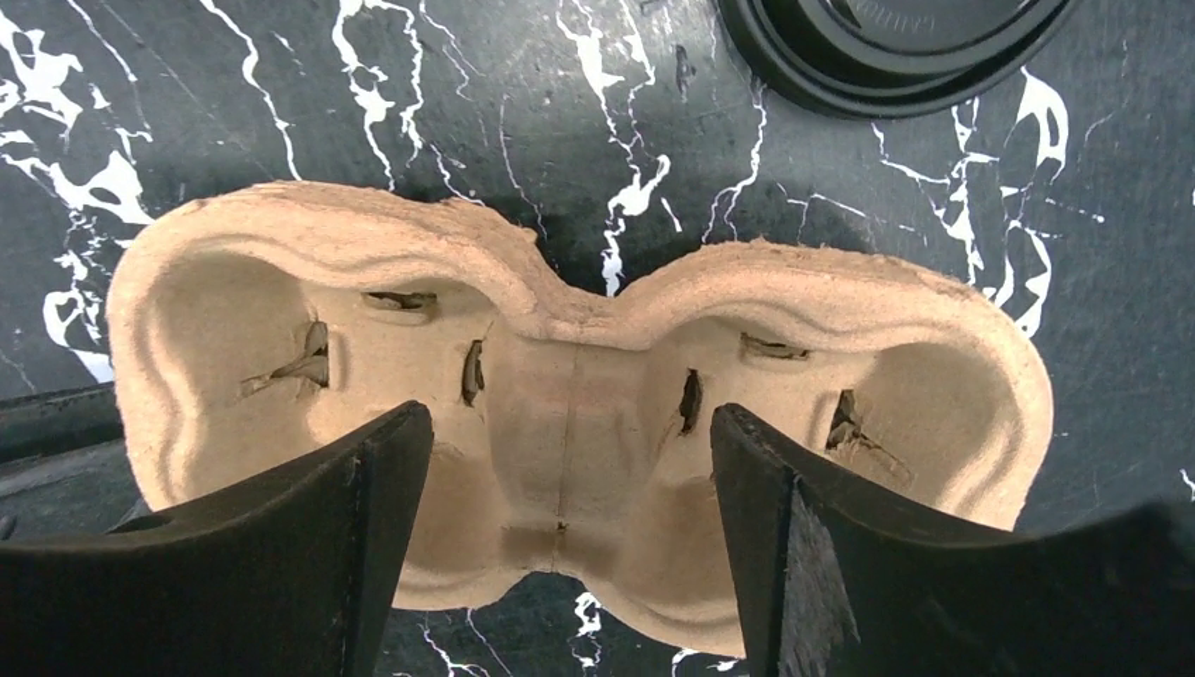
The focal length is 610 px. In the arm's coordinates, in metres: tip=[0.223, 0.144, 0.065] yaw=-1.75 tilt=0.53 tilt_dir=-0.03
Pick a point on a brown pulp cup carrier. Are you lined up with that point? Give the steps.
Brown pulp cup carrier: pixel (322, 302)
Where the gripper would land: (566, 417)
Gap right in the picture: about -0.072 m
Gap up in the picture: about 0.021 m
Picture right, in the arm's axes = (cos(yaw), sin(yaw)) = (cos(-1.75), sin(-1.75)) = (-0.178, -0.984)
Picture up, in the arm's axes = (-sin(yaw), cos(yaw)) = (0.984, -0.178)
Move = gap right * picture right + gap up * picture up = -0.072 * (-0.178, -0.984) + 0.021 * (0.984, -0.178) = (0.033, 0.067) m
Target = tip + move = (0.223, 0.144) + (0.033, 0.067) = (0.256, 0.211) m
Distance to move = sqrt(0.033^2 + 0.067^2) = 0.075 m
Lined up (within 0.02 m)? 0.075 >= 0.02, so no
